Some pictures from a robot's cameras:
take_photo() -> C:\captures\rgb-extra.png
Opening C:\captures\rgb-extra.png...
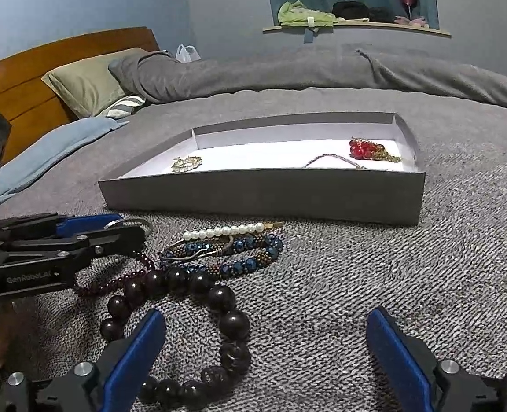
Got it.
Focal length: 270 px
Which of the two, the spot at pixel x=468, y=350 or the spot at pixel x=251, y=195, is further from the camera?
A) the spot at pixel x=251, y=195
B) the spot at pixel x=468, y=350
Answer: A
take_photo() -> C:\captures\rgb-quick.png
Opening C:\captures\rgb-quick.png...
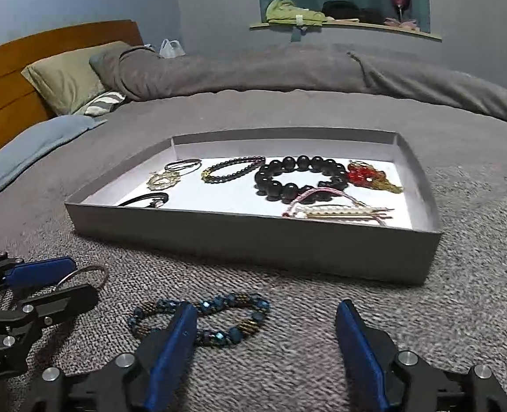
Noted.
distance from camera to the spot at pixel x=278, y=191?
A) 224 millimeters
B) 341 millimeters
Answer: A
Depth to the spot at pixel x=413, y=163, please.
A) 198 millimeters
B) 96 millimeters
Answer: A
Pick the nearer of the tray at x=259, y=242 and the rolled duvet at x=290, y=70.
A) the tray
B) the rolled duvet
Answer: A
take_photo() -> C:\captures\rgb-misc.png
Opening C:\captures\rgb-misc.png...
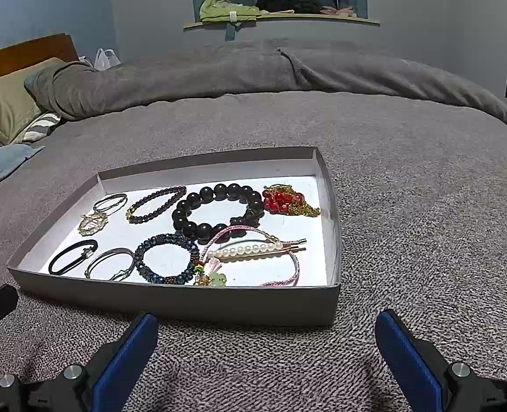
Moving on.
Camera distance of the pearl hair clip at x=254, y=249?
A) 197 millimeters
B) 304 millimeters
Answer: A
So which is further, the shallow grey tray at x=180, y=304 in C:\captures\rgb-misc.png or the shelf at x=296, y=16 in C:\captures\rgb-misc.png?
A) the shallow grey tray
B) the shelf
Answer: B
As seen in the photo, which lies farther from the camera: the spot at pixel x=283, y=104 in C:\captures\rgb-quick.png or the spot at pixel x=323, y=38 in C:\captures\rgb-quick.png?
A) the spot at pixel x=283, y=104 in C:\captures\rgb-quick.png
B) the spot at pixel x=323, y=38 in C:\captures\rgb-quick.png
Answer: B
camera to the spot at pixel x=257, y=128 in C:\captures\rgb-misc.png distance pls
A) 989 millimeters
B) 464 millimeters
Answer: B
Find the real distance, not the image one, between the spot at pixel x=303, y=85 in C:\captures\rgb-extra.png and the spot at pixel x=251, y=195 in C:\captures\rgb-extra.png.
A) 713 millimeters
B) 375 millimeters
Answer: A
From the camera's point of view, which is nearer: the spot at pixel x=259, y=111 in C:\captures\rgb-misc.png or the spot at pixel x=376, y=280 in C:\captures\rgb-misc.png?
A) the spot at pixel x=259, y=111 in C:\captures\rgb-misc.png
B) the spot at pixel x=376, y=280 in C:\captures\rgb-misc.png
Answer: B
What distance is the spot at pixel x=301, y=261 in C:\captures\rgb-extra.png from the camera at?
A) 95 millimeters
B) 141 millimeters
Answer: B
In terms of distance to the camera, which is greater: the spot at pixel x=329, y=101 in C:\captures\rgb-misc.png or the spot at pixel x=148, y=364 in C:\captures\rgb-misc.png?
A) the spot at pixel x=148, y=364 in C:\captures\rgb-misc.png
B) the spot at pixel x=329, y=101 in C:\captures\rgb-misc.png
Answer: B
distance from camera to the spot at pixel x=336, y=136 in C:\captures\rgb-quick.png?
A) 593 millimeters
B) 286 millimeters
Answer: B
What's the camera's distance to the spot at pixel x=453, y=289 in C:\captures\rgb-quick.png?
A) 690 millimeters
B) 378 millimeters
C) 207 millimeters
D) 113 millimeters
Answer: D
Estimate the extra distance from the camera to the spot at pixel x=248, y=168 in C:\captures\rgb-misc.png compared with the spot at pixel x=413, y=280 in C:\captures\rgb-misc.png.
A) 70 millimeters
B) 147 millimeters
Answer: B
